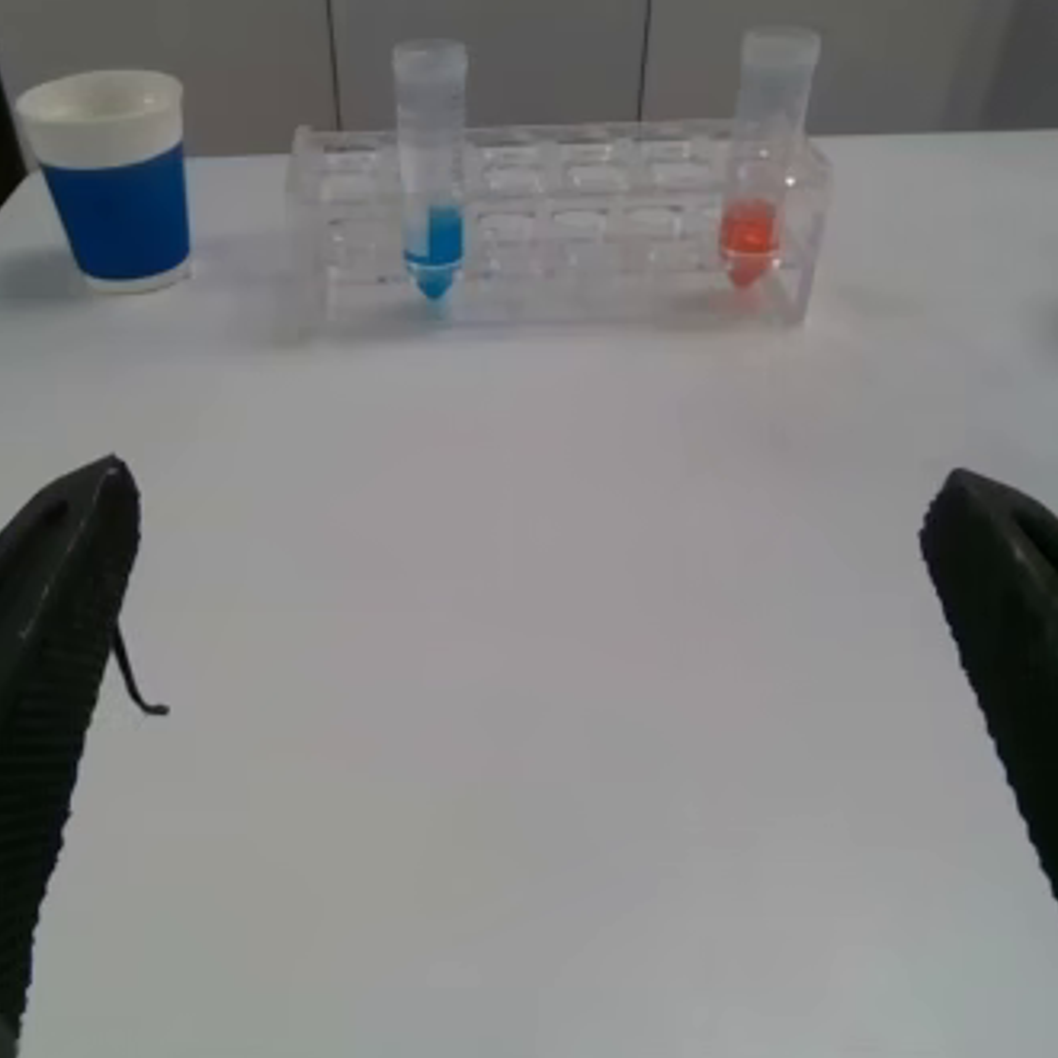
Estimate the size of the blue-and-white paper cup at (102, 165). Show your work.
Actual span ≈ 10.7 cm
Edges: (97, 71), (109, 289)
Span in the image = sqrt((109 - 97)^2 + (289 - 71)^2) = 218 px
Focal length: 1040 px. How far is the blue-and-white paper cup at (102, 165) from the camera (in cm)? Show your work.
Distance = focal length * actual span / span in the image = 1040 * 10.7 / 218 = 51.0 cm
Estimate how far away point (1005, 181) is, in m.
0.602
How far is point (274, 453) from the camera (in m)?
0.417
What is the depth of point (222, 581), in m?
0.361
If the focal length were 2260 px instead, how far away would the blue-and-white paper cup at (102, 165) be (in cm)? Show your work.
Distance = focal length * actual span / span in the image = 2260 * 10.7 / 218 = 110.9 cm
